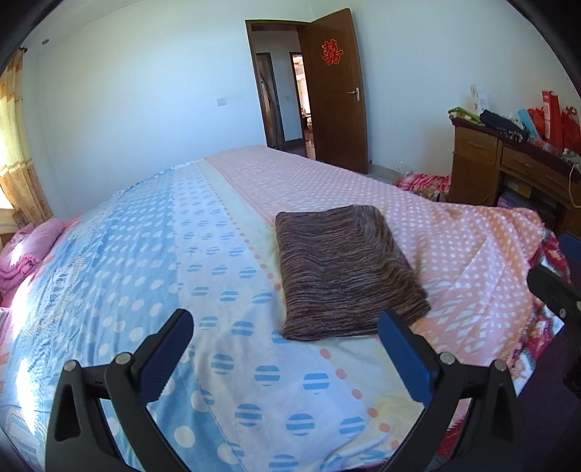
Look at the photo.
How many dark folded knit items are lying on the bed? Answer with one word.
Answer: One
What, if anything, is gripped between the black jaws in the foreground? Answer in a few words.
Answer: Nothing at all
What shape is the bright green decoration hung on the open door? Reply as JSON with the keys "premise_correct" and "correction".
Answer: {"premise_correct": false, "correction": "The decoration on the open door is red, not green."}
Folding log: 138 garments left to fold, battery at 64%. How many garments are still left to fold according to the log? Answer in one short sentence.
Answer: There are 138 garments left to fold.
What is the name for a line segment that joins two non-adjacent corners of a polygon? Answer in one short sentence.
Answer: It is called a diagonal.
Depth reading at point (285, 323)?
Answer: 258 mm.
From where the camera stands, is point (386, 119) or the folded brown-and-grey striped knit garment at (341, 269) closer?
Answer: The folded brown-and-grey striped knit garment at (341, 269).
